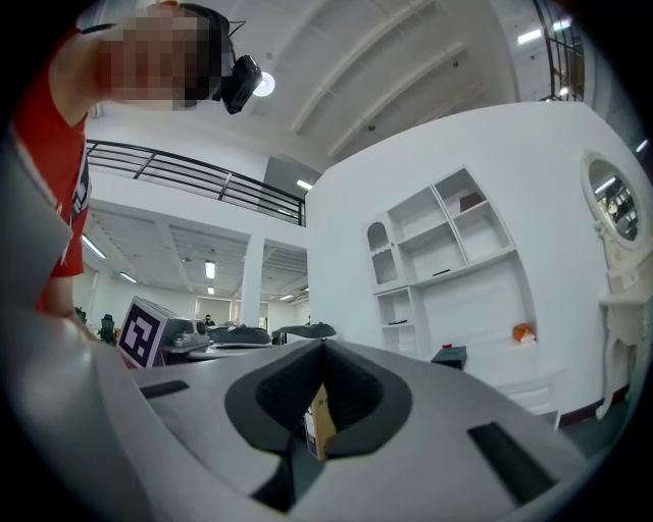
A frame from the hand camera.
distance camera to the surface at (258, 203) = 8.6 feet
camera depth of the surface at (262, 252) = 6.9 feet
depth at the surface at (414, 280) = 3.5 feet
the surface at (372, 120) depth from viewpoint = 9.8 feet
